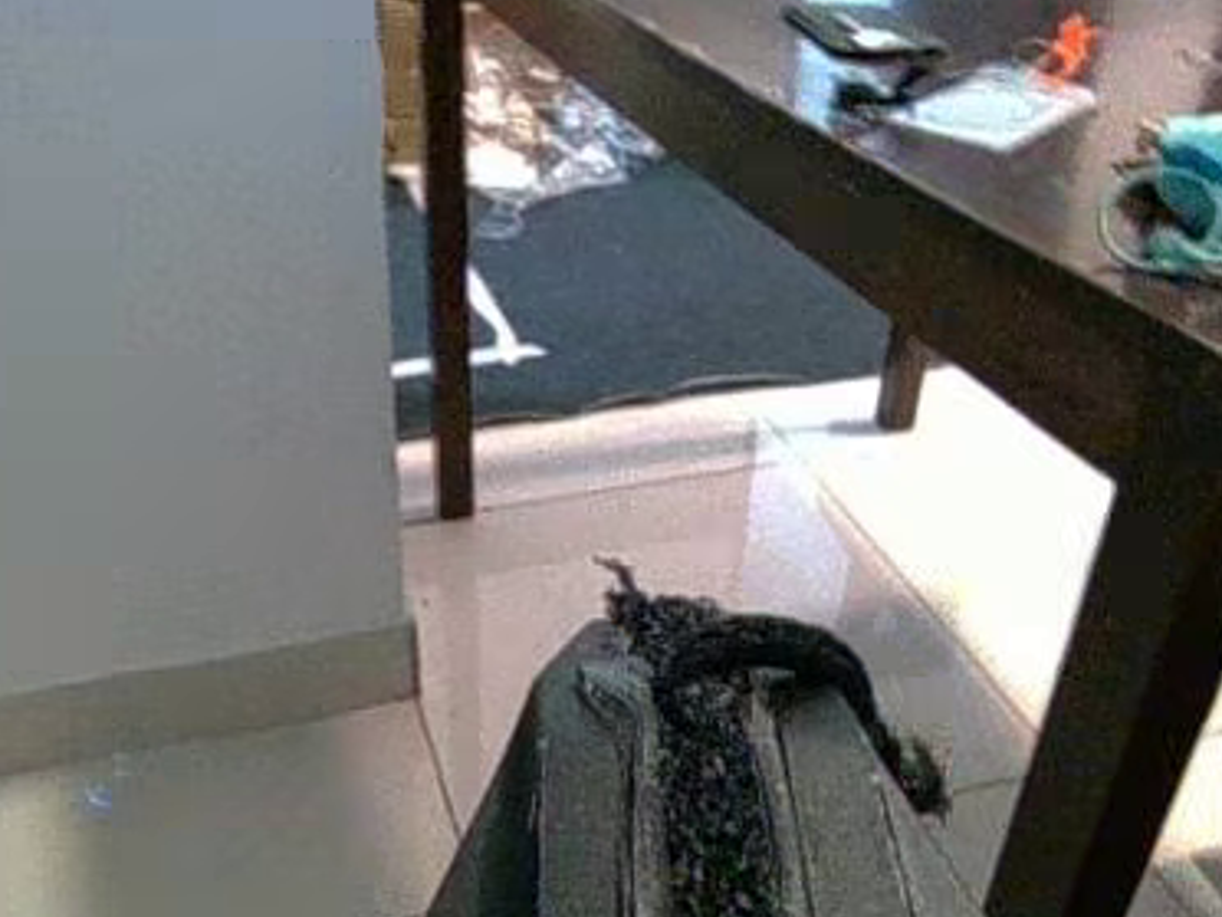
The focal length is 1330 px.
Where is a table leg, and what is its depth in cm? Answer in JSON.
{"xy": [1200, 511], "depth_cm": 43.0}
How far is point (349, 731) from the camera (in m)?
1.176
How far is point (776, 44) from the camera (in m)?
0.704
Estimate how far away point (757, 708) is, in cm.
8.7
